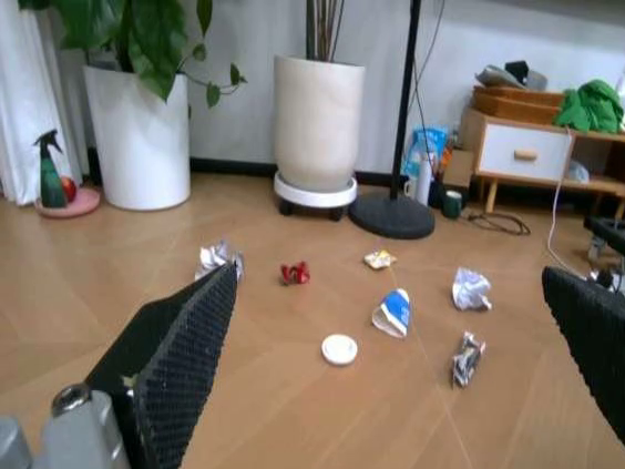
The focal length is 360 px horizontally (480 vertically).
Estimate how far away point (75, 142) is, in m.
1.579
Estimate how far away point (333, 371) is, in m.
0.896
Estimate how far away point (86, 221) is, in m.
1.370
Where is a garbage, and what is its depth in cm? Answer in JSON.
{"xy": [471, 287], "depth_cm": 117.4}
